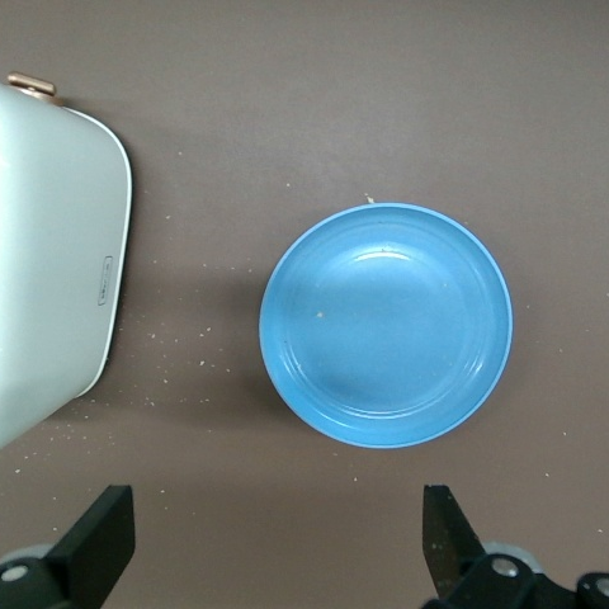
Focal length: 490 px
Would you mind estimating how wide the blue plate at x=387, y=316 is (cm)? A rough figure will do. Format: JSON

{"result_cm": 20}

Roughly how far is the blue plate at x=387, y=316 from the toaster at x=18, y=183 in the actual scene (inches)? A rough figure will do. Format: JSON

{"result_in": 11}

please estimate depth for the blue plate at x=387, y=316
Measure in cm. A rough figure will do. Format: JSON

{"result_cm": 40}

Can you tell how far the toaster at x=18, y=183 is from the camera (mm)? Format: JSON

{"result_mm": 245}

